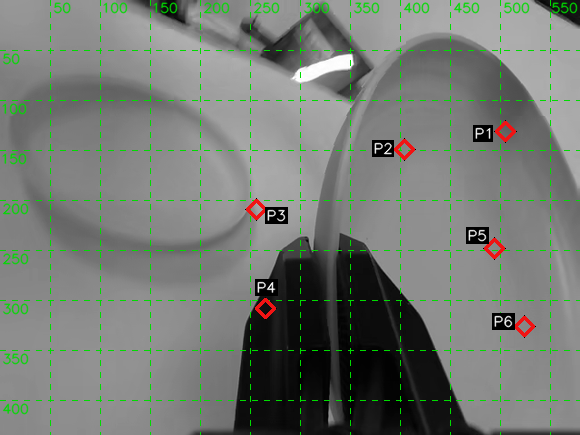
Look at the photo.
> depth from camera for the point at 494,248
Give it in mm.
180 mm
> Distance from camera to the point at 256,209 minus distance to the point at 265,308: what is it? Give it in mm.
280 mm
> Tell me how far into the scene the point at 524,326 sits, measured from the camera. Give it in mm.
179 mm
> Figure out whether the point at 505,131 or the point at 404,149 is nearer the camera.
the point at 404,149
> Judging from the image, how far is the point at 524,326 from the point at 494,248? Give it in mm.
42 mm
